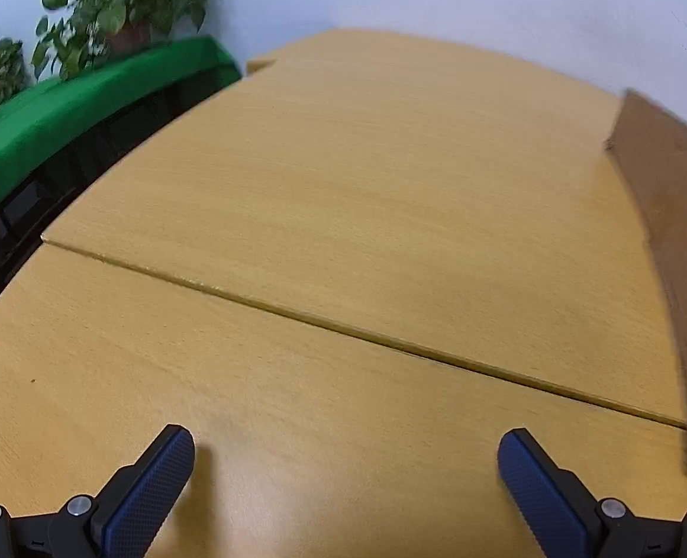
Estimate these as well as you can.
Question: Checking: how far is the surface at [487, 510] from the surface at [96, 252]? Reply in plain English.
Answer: Measured in 3D, the distance from the surface at [487, 510] to the surface at [96, 252] is 8.8 inches.

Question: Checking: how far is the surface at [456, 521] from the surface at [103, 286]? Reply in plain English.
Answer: Measured in 3D, the distance from the surface at [456, 521] to the surface at [103, 286] is 7.4 inches.

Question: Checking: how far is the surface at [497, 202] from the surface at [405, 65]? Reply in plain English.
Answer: Measured in 3D, the distance from the surface at [497, 202] to the surface at [405, 65] is 12.8 inches.

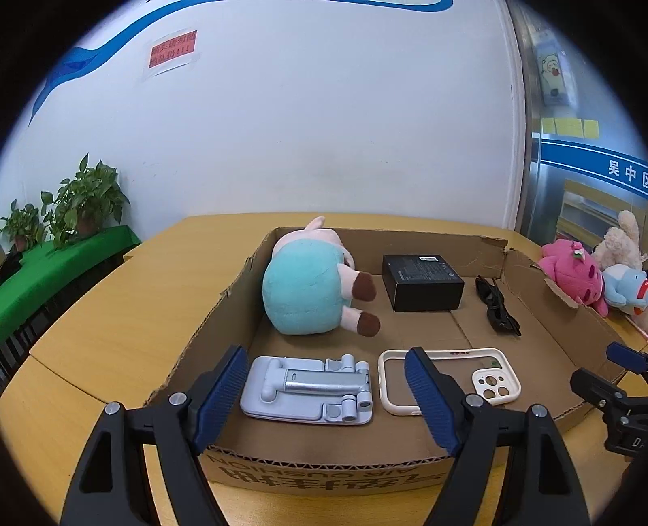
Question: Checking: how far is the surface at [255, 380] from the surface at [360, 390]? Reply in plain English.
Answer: Measured in 3D, the distance from the surface at [255, 380] to the surface at [360, 390] is 3.5 inches.

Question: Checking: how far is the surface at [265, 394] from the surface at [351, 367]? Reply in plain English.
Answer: Measured in 3D, the distance from the surface at [265, 394] to the surface at [351, 367] is 3.1 inches.

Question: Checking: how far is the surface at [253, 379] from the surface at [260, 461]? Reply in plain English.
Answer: Measured in 3D, the distance from the surface at [253, 379] to the surface at [260, 461] is 4.6 inches.

